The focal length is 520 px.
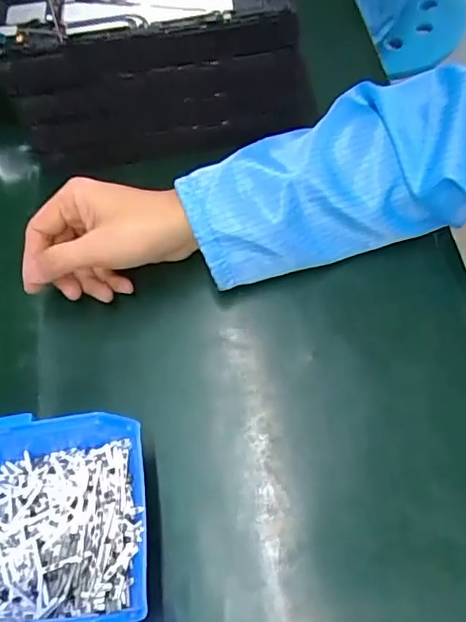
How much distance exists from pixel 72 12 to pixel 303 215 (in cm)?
25.9

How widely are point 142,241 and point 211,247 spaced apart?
0.051 meters

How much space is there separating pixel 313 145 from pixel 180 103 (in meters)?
0.135

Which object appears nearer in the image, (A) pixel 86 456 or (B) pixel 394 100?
(A) pixel 86 456

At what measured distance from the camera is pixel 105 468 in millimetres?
350

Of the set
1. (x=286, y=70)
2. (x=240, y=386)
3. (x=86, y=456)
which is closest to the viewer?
(x=86, y=456)

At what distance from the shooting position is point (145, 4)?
0.440 meters

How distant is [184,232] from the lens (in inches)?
15.99

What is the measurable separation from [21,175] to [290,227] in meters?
0.279

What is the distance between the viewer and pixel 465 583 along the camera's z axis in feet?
1.035

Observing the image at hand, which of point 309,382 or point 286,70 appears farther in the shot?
point 286,70

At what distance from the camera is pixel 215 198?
15.65 inches

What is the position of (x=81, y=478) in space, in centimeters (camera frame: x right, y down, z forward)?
(-10.1, 11.2, 35.0)

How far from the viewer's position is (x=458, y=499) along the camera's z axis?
1.109 ft

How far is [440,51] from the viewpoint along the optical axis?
3.031 feet

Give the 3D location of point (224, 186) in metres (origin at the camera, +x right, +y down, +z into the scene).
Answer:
(-0.005, -0.092, 0.400)

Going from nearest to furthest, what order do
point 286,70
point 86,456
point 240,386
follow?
point 86,456, point 240,386, point 286,70

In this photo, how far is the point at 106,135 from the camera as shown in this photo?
1.606 feet

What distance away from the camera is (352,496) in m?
0.352

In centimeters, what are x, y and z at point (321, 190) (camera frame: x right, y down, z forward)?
(6.6, -8.9, 39.3)

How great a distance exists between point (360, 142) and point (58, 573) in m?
0.363

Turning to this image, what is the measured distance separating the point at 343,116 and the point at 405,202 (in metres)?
0.086

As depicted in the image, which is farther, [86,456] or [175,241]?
[175,241]
